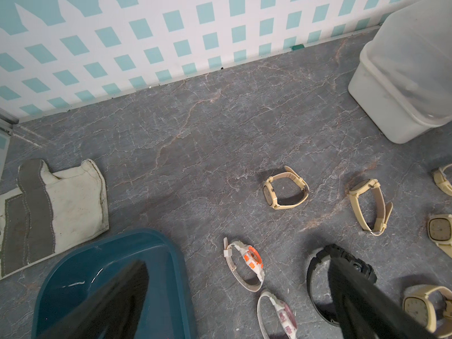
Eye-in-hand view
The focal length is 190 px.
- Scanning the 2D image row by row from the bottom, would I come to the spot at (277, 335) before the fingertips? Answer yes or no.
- yes
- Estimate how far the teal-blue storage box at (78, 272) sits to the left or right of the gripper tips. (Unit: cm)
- left by 20.9 cm
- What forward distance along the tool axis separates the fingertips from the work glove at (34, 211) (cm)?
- 18.6 cm
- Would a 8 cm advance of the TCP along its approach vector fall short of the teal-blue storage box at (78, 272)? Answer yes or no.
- yes
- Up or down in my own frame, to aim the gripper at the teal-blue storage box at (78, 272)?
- down
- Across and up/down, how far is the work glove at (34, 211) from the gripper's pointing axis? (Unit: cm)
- left by 33.5 cm, down by 12.1 cm
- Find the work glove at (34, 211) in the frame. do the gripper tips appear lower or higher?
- lower
